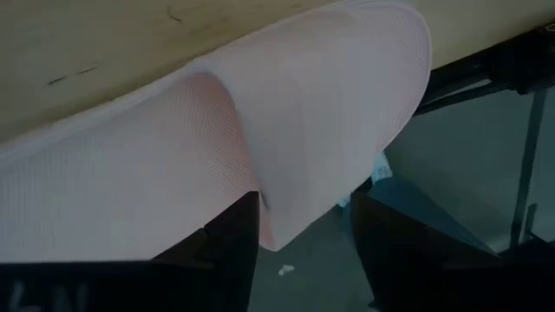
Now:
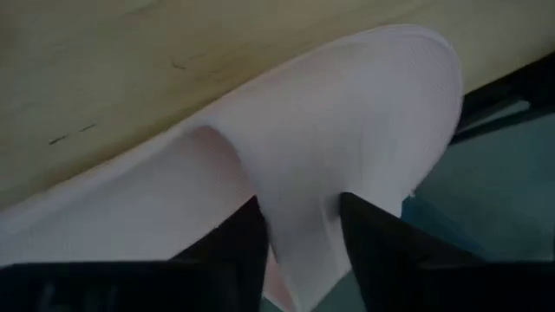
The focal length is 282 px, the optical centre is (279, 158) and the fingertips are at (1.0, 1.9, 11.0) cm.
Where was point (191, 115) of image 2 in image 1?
[190, 61]
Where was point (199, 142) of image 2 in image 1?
[196, 88]
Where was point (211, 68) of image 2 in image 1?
[205, 22]
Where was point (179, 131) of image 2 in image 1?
[179, 76]
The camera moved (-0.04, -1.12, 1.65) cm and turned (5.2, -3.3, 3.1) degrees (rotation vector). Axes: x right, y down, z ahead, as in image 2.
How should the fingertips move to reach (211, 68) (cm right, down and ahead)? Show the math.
Match in image 1: (205, 22)
Lens distortion: small
Corrected for the turn = (205, 22) rotated by (-5.2, 3.3, -3.1) degrees = (218, 57)
Shift in y = 57 − 68 = -11 px
Pixels from centre = 57 − 158 = -101 px
Depth = (focal length × move down − pixels from centre × move ahead) ÷ shift = (282 × (-1.12) − (-101) × 1.65) ÷ (-11) = (-315.84 − (-166.65)) ÷ (-11) = -149.19 ÷ (-11) = 13.6 cm
Right of the camera = (x − centre x) × depth ÷ focal length = (211 − 279) × 13.6 ÷ 282 = -3.3 cm
Down from the camera = (y − centre y) × depth ÷ focal length = (68 − 158) × 13.6 ÷ 282 = -4.3 cm
Offset = (right, down, depth) − fingertips = (-3.3, -4.3, 13.6) − (1.0, 1.9, 11.0) = (-4.3, -6.2, 2.6) cm
Would closing now pinch that exact spot? no
